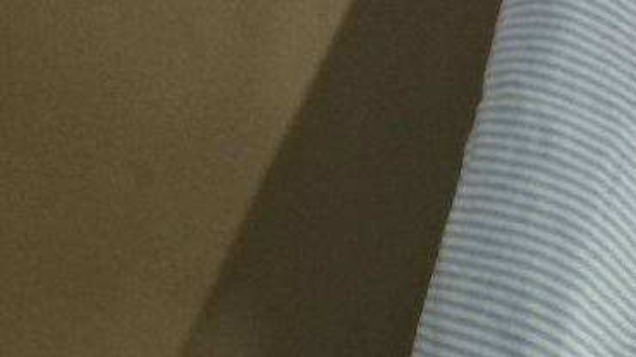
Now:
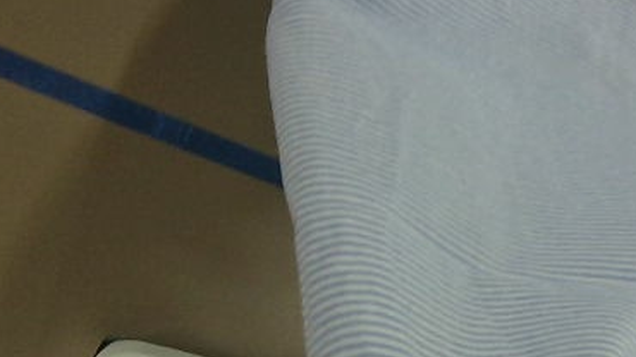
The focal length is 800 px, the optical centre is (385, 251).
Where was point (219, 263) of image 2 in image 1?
out of view
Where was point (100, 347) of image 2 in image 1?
out of view
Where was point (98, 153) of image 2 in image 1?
out of view
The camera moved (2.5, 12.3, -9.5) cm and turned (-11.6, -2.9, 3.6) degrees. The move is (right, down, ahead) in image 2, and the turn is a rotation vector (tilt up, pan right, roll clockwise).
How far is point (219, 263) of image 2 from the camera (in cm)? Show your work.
Match in image 1: out of view, so can't triangulate
Estimated depth ≈ 32.0 cm
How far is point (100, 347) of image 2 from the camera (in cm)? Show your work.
Match in image 1: out of view, so can't triangulate
Estimated depth ≈ 31.4 cm
